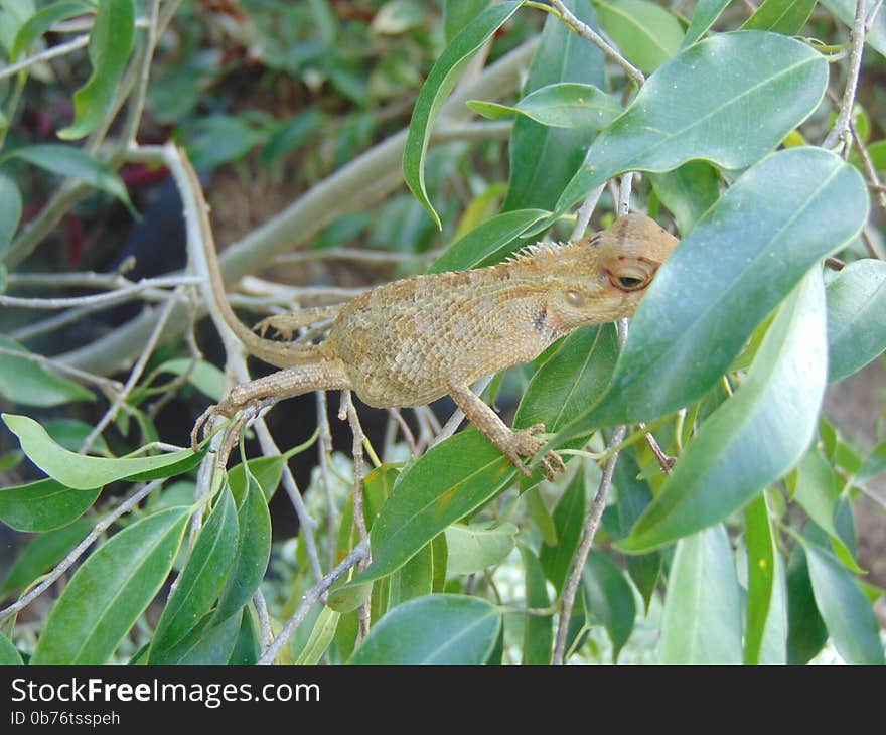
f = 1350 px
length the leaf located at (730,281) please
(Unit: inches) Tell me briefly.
Roughly 3.3 inches.
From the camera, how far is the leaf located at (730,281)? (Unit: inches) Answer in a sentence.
I'd say 11.2 inches.
